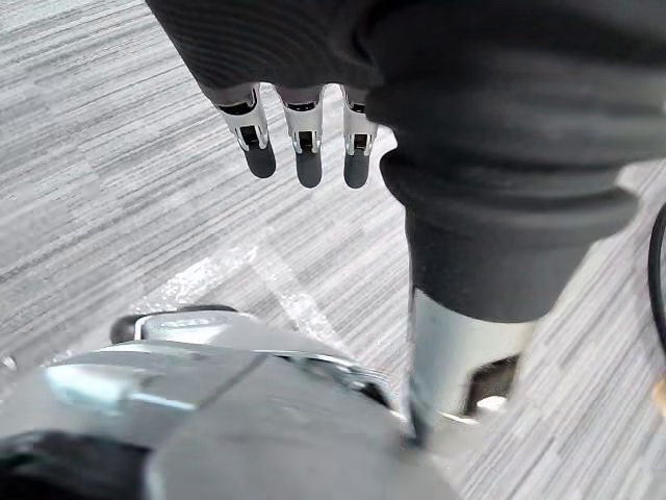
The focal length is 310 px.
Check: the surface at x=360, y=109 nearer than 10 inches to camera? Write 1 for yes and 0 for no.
1

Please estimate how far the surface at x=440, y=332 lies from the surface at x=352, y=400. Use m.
roughly 0.076 meters

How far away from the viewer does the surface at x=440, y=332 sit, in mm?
roughly 74 millimeters

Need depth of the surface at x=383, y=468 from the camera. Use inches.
roughly 3.9 inches

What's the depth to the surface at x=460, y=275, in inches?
roughly 2.5 inches

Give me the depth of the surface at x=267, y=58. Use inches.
roughly 3.2 inches

